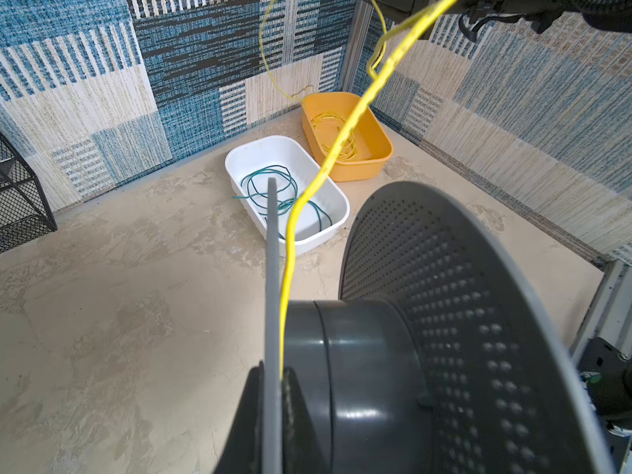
> I'm trying to figure out if the surface at (90, 427) or the surface at (155, 118) is closer to the camera. Which?
(A) the surface at (90, 427)
(B) the surface at (155, 118)
(A) the surface at (90, 427)
> depth of the surface at (7, 277)
(A) 179 cm
(B) 38 cm
(C) 82 cm
(B) 38 cm
> Could you estimate how far the surface at (54, 288) is from the camera?
(A) 70 cm
(B) 38 cm
(C) 129 cm
(D) 21 cm
(B) 38 cm
> How far back from the lens is the surface at (578, 175)?
(A) 38 cm
(B) 62 cm
(B) 62 cm
> Given 110 cm, is the surface at (197, 20) nearer the camera than that?
(A) Yes
(B) No
(A) Yes
